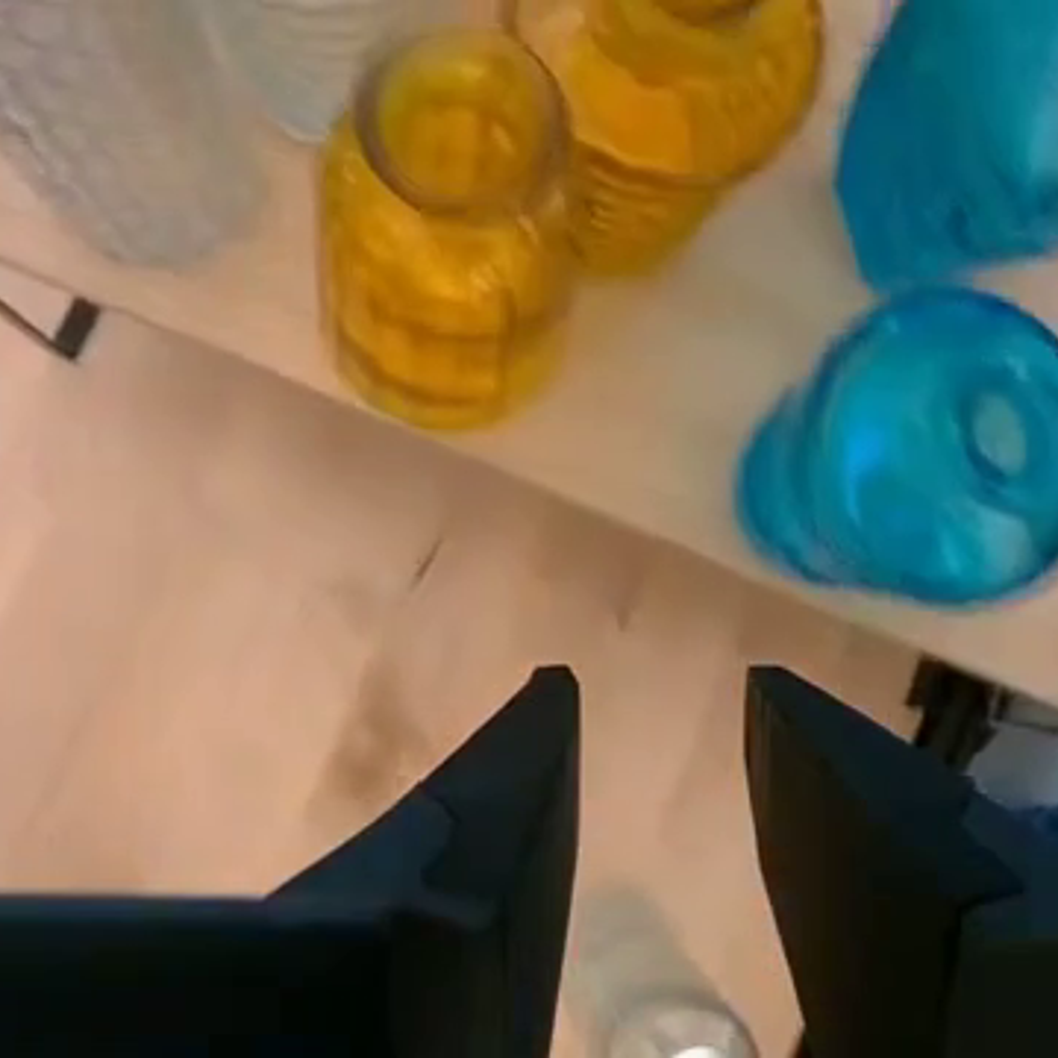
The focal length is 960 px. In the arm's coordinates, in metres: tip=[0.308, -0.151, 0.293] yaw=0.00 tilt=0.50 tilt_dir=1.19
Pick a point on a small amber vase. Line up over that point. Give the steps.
Small amber vase: at (448, 263)
Where the gripper would land: (456, 667)
Error right in the image ≈ -0.020 m
Error up in the image ≈ 0.081 m
Image right, in the arm's axes = (cos(yaw), sin(yaw)) = (cos(0.00), sin(0.00)) = (1.000, 0.000)
Image up, in the arm's axes = (-sin(yaw), cos(yaw)) = (0.000, 1.000)
Move = error right × image right + error up × image up = -0.020 × (1.000, 0.000) + 0.081 × (0.000, 1.000) = (-0.020, 0.081) m
Goal = tip + move = (0.308, -0.151) + (-0.020, 0.081) = (0.288, -0.070) m
Distance to move = √((-0.020)² + 0.081²) = 0.083 m
Lined up before moving (within 0.02 m)? 0.083 ≥ 0.02, so no
